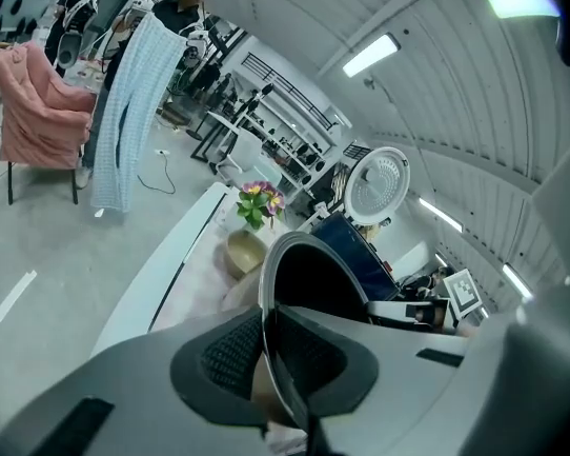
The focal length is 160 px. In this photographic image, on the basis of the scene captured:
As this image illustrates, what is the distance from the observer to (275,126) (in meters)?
3.085

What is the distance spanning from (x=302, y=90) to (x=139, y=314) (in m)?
4.582

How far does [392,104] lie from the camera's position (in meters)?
1.799

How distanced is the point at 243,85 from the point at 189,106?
1.337m

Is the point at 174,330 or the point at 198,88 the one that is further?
the point at 198,88

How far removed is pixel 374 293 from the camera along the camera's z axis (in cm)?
30.8

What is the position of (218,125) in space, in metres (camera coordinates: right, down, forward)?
(-0.940, -1.501, 1.961)

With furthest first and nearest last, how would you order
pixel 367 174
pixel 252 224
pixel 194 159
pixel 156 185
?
pixel 194 159 > pixel 156 185 > pixel 367 174 > pixel 252 224

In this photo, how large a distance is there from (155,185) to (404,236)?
5578mm

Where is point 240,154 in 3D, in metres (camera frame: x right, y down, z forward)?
(-0.492, -0.839, 1.659)

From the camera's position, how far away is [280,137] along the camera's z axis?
3.192m

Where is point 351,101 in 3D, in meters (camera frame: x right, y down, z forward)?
(1.526, -2.745, 2.879)

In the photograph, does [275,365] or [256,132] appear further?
[256,132]

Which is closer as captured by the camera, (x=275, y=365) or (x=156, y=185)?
(x=275, y=365)

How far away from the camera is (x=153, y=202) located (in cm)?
109.4

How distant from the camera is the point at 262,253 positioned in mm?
348

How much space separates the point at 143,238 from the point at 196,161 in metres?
1.662

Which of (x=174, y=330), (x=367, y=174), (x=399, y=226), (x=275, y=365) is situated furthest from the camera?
(x=399, y=226)

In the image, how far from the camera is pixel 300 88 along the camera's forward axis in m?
3.114

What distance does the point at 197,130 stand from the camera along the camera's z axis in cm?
274.8

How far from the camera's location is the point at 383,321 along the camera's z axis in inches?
7.96

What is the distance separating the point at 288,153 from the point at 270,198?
10.680ft

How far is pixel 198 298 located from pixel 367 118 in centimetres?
431.3
